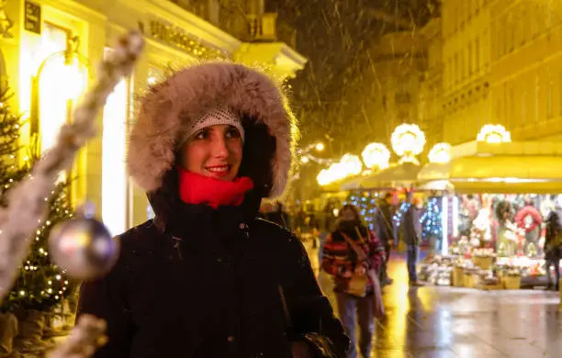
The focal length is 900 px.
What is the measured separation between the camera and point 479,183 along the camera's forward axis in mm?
18469

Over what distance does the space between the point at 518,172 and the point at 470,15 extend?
3340 cm

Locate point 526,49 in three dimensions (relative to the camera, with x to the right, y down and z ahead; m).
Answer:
(10.40, -5.50, 38.16)

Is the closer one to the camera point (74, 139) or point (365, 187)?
point (74, 139)

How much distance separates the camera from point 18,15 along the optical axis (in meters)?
11.8

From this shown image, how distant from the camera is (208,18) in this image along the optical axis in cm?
2108

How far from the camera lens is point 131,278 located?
2227 millimetres

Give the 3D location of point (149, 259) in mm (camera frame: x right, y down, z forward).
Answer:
(-332, 202, 2270)

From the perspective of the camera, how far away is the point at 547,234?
18.1 metres

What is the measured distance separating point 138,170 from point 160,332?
527 mm

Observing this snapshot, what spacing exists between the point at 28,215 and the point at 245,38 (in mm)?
23379

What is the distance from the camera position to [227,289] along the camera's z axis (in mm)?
2270

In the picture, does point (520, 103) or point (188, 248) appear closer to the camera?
point (188, 248)

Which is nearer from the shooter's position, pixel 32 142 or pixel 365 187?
pixel 32 142

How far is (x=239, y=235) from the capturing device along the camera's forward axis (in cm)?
242

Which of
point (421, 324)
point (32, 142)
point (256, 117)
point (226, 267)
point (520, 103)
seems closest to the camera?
point (226, 267)

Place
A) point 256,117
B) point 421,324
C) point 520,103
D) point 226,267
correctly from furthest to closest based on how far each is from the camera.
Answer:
point 520,103, point 421,324, point 256,117, point 226,267

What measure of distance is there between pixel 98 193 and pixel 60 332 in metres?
4.48

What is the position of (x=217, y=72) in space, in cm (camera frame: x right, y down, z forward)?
(-19, -31, 262)

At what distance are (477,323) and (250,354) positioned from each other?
11537 mm

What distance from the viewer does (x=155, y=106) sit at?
2.59m

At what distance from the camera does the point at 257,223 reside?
2.55 meters

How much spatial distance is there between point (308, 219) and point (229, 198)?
47.4 m
